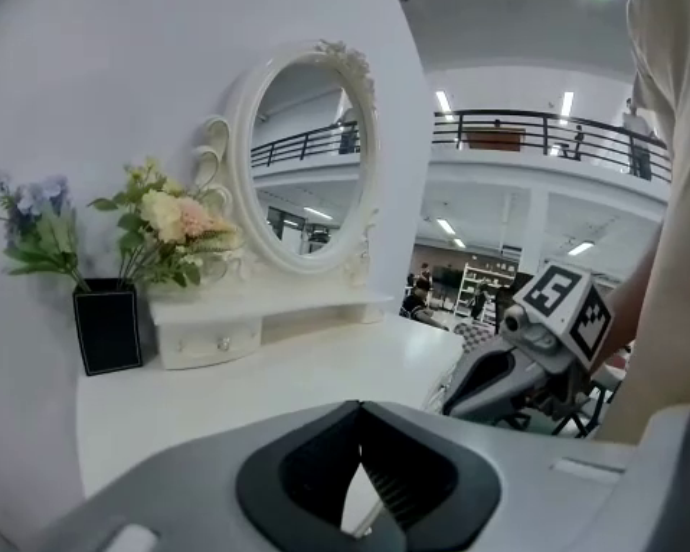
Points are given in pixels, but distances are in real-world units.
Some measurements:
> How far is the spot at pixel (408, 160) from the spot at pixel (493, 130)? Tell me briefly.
Straight line: 310.8 centimetres.
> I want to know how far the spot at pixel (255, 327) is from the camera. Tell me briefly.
39.4 centimetres, roughly.
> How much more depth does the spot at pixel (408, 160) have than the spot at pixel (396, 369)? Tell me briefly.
By about 63.3 centimetres.
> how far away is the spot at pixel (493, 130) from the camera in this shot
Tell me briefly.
The depth is 271.9 centimetres.
